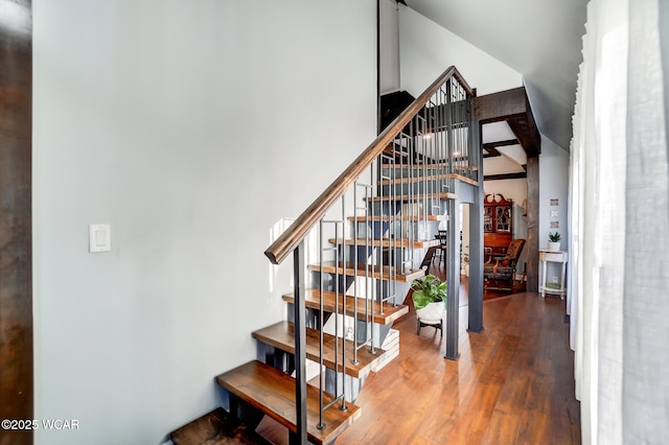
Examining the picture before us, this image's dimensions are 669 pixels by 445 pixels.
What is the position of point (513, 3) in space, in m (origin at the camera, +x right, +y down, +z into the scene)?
(1.38, -1.68, 2.26)

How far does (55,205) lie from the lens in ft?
3.96

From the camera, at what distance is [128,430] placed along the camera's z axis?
140 cm

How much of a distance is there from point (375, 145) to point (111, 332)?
5.24 ft

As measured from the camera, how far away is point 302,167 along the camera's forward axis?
7.68 ft

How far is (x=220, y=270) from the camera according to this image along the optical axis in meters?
1.78

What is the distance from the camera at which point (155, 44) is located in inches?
59.1

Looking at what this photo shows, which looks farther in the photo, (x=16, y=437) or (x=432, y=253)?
(x=432, y=253)

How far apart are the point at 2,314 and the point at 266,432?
1456 mm

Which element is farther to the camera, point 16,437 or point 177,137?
point 177,137

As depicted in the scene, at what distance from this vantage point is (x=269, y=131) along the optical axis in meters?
2.07

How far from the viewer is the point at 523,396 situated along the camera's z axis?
84.7 inches

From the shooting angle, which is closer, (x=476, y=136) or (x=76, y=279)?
(x=76, y=279)

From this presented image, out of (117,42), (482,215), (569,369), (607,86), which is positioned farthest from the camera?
(482,215)

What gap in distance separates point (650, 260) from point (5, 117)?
1.91 m

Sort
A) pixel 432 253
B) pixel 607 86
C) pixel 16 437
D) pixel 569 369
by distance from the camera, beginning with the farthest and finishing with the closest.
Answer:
pixel 432 253, pixel 569 369, pixel 16 437, pixel 607 86

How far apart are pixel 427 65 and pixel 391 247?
3282 mm

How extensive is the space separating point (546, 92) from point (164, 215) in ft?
13.3

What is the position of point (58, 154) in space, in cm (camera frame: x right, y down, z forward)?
(-113, -28, 121)

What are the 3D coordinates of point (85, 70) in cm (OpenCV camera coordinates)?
(-108, -66, 128)

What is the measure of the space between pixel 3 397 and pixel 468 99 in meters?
4.13

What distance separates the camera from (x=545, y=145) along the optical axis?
218 inches

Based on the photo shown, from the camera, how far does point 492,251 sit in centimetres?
691
